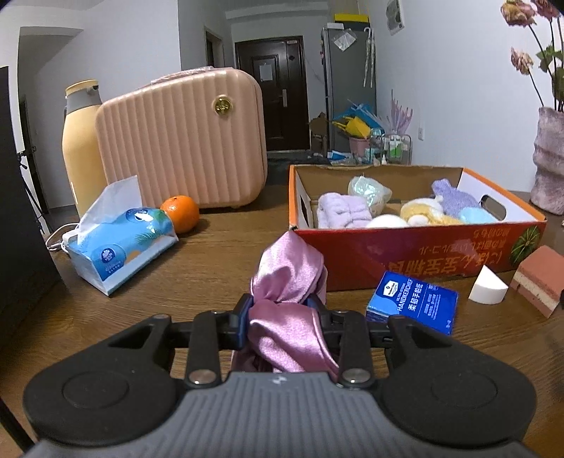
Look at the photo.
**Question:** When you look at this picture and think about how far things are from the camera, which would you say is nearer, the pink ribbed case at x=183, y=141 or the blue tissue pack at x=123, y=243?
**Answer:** The blue tissue pack.

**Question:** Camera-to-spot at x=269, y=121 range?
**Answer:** 172.3 inches.

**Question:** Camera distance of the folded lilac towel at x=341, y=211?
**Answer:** 11.8 inches.

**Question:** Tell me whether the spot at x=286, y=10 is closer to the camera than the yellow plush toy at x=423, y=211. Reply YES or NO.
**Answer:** NO.

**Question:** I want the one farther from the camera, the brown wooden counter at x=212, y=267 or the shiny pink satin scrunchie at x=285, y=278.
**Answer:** The brown wooden counter.

